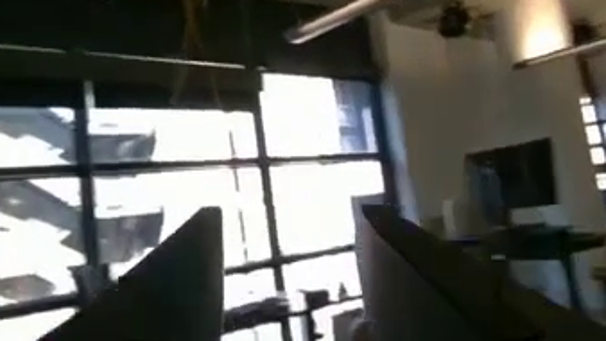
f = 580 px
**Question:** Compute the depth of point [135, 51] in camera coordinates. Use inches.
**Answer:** Point [135, 51] sits about 149.7 inches away.

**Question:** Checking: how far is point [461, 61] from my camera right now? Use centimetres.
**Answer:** 554.3 centimetres or so.

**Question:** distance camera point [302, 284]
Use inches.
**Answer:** The depth is 189.9 inches.

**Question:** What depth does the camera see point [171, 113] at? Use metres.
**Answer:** Estimated at 4.148 metres.

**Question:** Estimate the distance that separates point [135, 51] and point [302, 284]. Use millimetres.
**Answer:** About 2299 millimetres apart.

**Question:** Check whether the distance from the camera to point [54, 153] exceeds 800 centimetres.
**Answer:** no

